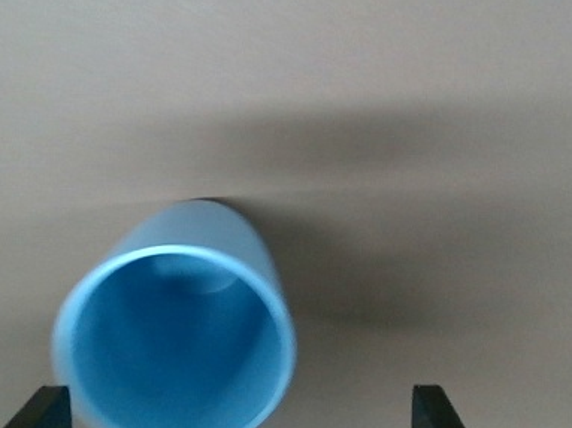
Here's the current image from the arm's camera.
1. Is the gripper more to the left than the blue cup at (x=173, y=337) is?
no
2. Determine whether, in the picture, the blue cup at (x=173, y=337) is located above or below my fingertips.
above
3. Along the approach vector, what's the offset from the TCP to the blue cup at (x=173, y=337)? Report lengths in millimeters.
91 millimeters
